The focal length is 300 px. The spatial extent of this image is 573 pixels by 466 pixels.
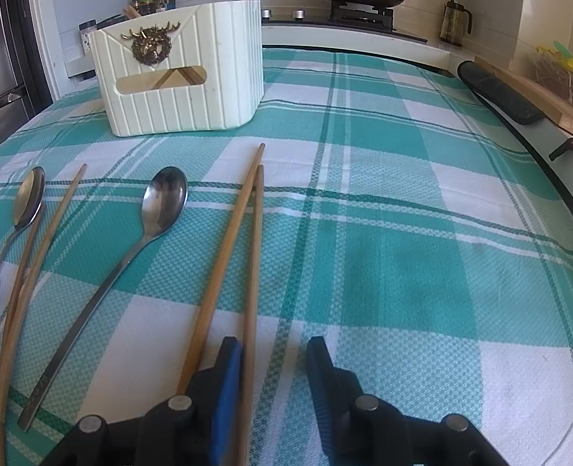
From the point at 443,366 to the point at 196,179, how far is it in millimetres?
196

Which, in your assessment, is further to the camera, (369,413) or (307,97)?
(307,97)

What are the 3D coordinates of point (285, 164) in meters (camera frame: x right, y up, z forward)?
(0.000, 0.053, 0.225)

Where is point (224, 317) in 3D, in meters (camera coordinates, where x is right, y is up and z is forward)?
(-0.028, -0.039, 0.132)

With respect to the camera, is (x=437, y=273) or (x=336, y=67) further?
(x=336, y=67)

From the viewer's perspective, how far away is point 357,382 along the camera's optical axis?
0.08 m

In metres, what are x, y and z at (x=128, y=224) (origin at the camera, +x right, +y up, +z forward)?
(-0.102, 0.007, 0.177)

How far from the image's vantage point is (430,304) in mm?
136

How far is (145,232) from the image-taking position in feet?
0.56

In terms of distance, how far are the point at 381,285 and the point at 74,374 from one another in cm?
15.9

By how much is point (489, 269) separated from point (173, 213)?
0.639ft

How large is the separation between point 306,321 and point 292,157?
0.14m

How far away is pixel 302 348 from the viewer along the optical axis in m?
0.12

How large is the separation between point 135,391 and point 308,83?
0.41 meters

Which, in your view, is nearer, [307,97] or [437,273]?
[437,273]

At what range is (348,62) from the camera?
1.642 ft

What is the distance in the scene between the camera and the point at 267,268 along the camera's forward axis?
0.15m

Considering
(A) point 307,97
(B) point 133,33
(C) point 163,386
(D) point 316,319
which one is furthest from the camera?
(A) point 307,97

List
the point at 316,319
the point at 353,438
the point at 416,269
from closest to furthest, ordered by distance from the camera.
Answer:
the point at 353,438
the point at 316,319
the point at 416,269

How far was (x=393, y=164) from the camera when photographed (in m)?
0.23

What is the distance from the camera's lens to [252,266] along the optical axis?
0.498 ft

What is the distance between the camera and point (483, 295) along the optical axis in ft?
0.46

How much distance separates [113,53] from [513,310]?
0.36 metres
